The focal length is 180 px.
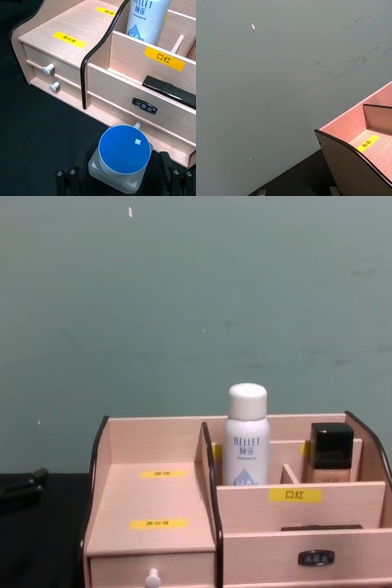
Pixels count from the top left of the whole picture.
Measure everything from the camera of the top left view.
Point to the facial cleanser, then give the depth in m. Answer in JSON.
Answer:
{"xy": [147, 14], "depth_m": 0.196}

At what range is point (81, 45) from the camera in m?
0.245

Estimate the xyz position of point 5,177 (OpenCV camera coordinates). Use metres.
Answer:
(-0.106, 0.091, 0.215)

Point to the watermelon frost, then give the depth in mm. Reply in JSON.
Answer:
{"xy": [122, 157], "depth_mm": 175}

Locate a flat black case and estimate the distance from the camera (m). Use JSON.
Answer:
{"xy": [172, 93], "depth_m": 0.218}

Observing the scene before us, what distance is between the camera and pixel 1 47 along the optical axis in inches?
14.48

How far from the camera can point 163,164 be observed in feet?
0.470

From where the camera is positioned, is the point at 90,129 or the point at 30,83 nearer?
the point at 90,129

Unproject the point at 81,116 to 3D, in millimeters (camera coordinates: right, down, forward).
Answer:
(-24, 28, 267)

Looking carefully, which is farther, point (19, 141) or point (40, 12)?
point (40, 12)

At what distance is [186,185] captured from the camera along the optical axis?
0.120m

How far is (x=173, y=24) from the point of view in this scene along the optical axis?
23.6 centimetres

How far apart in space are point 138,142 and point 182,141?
0.068 m

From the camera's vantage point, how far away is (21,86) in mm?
303

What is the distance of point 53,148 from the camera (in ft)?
0.774

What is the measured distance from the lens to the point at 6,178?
214mm

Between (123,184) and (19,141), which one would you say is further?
(19,141)

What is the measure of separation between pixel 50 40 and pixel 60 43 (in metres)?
0.016

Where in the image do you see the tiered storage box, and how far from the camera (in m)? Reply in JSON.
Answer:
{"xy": [79, 25], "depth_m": 0.276}

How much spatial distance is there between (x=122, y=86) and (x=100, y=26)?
0.126m

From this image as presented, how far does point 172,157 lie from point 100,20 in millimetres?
230
